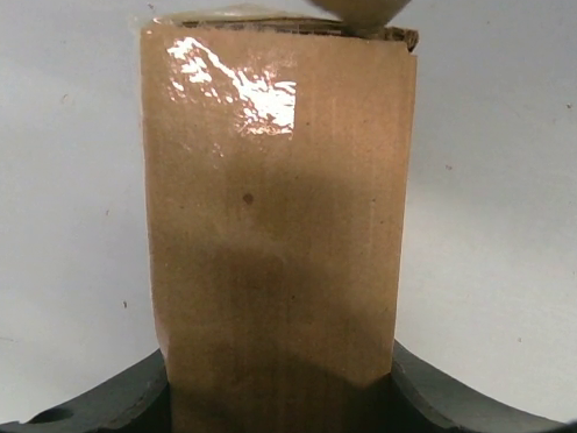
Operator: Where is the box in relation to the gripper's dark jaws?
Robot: Between the jaws
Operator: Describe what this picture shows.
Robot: A brown cardboard box with shiny clear tape near its top is seen between the dark jaws of a gripper, against a pale surface with small specks.
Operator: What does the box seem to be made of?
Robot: Corrugated cardboard
